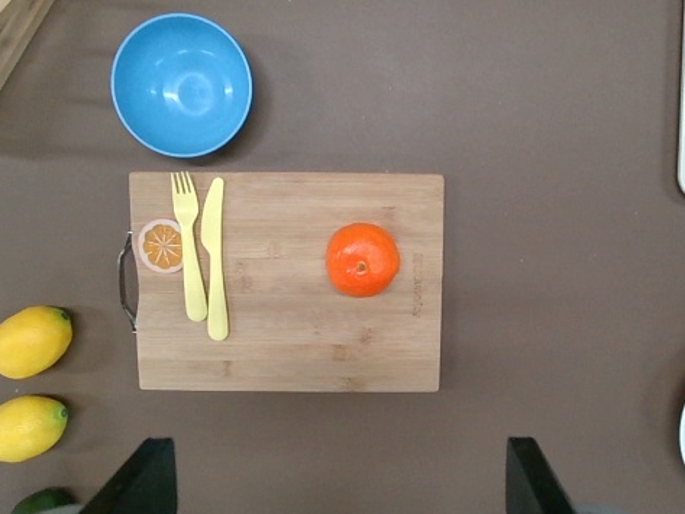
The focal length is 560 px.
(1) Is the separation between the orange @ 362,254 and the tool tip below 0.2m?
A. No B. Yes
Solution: A
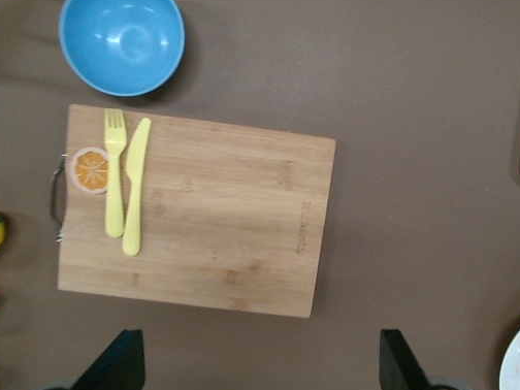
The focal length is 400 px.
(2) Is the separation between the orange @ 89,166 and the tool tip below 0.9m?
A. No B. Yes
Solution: B
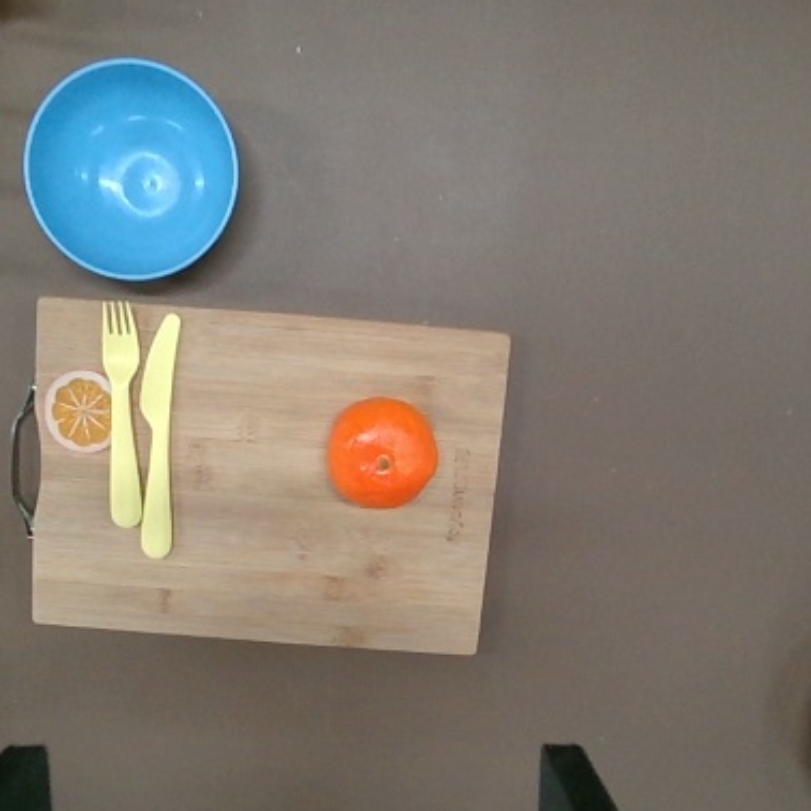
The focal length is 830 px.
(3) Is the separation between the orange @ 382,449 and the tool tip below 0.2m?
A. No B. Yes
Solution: A
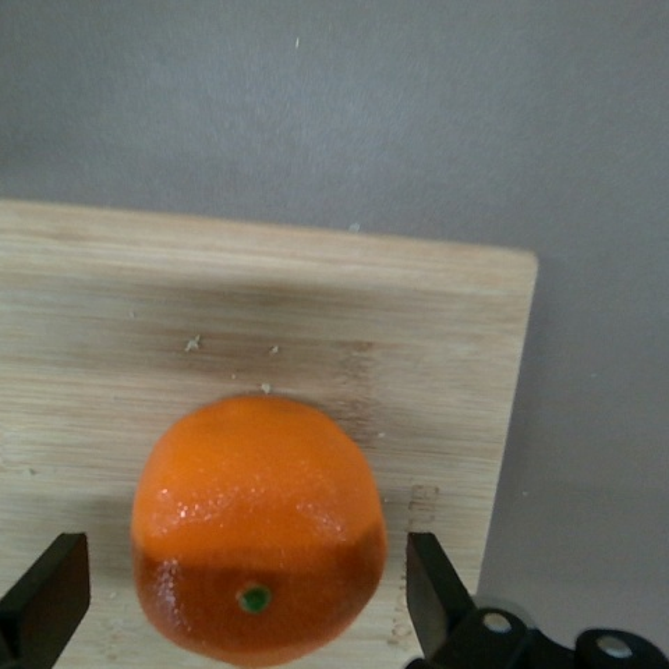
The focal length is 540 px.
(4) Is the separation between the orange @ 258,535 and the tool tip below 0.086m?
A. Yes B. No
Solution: A
